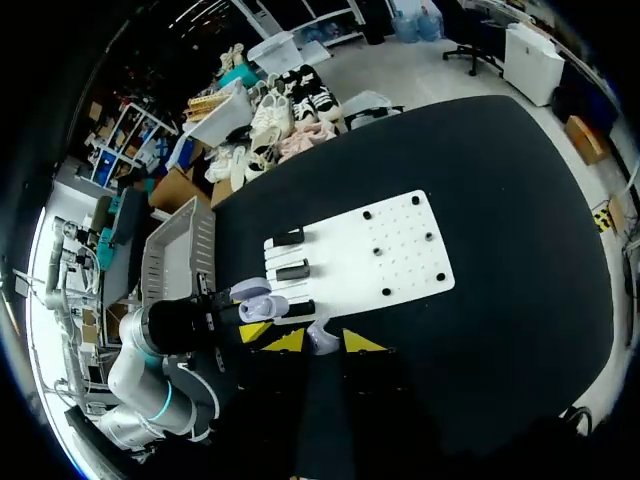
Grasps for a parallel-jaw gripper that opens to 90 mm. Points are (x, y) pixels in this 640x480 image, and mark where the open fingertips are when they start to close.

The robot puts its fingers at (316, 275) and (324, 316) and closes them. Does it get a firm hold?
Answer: No

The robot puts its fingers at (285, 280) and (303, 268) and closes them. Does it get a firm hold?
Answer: No

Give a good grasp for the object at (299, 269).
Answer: [[297, 261], [301, 285]]

